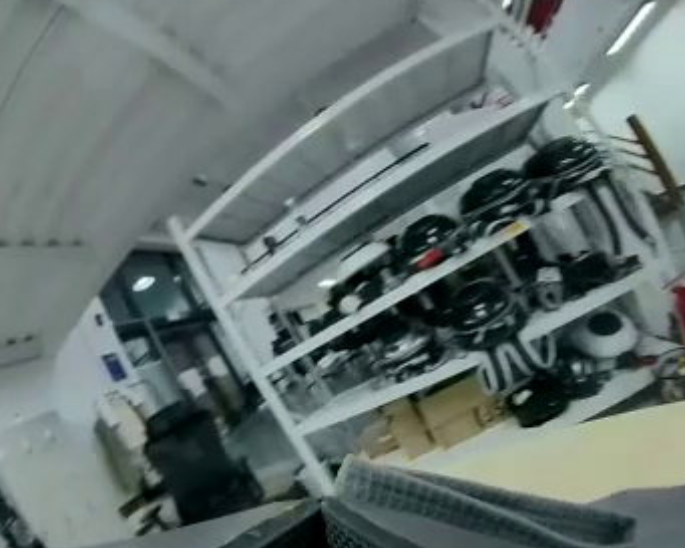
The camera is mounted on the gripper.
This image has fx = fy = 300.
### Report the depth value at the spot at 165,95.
5.7 feet.

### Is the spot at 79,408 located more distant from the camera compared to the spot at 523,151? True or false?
True.

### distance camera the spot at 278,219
6.6 feet.

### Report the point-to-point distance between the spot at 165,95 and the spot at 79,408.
11.7 feet.

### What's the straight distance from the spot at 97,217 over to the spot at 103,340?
8.2 feet.

